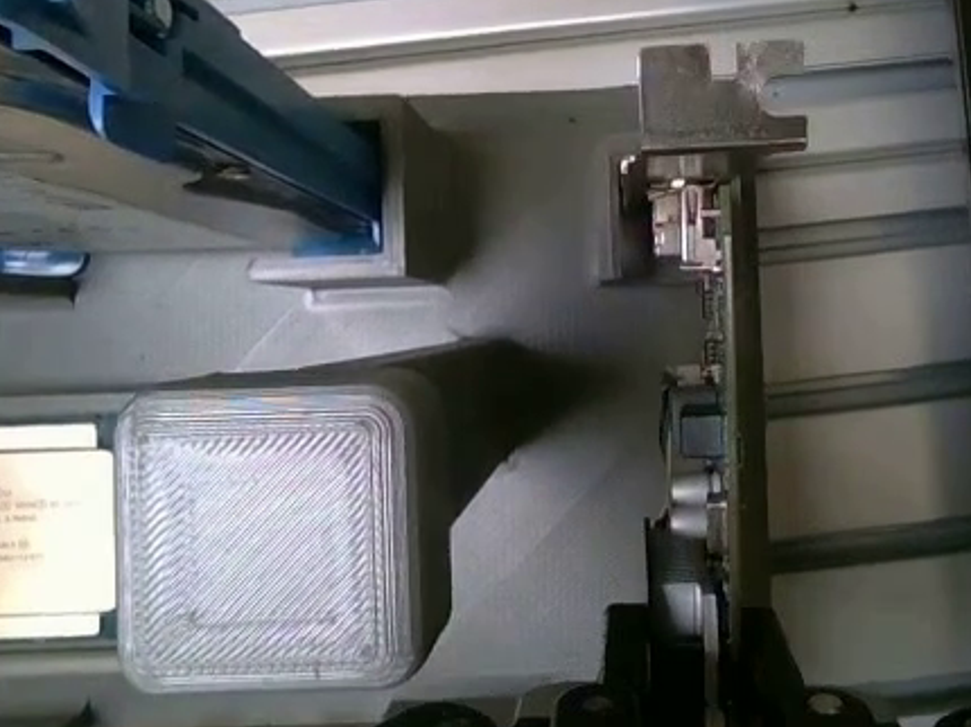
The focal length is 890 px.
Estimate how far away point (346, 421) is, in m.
0.079
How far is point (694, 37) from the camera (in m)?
0.225
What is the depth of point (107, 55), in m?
0.083
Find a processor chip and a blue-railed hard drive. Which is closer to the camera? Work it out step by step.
Processor chip: at (28, 518), depth ≈ 20.1 cm
Blue-railed hard drive: at (89, 111), depth ≈ 9.2 cm
Compare the depths: 9.2 < 20.1
Closer: blue-railed hard drive
